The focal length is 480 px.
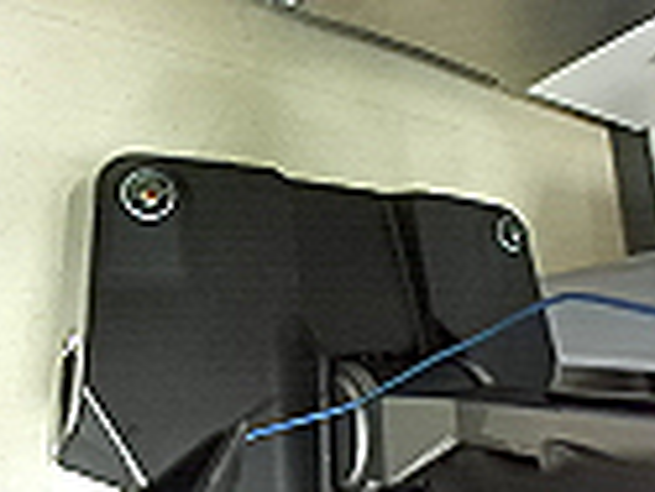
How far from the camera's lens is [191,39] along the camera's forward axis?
88.1 centimetres

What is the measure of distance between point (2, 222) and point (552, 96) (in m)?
1.22

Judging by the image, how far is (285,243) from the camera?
1.821 ft

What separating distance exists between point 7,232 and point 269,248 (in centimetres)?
42.4

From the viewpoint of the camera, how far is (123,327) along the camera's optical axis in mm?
459

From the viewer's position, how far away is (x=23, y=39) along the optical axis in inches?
29.28

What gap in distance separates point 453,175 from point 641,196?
2.075 feet

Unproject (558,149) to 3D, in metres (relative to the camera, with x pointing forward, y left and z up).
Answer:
(1.357, -0.647, 0.274)

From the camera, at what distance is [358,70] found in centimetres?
105.9

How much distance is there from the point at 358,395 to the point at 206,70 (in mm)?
687

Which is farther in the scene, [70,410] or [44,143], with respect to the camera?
[44,143]

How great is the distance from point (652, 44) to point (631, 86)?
15.8 cm

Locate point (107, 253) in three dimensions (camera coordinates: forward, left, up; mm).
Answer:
(471, 221, -8)

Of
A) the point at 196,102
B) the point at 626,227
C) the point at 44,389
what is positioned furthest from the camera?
the point at 626,227

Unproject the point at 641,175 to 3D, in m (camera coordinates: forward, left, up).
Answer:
(1.372, -0.889, 0.201)

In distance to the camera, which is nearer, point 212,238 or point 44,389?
point 212,238

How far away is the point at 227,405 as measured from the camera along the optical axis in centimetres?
46.9

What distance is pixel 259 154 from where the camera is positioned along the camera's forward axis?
2.960 ft

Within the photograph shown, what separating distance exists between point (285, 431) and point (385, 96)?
822 millimetres

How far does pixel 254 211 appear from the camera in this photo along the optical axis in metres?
0.55

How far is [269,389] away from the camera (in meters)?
0.49

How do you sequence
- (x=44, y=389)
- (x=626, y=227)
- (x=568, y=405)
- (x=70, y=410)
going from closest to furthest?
1. (x=568, y=405)
2. (x=70, y=410)
3. (x=44, y=389)
4. (x=626, y=227)

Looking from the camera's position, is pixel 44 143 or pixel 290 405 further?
pixel 44 143
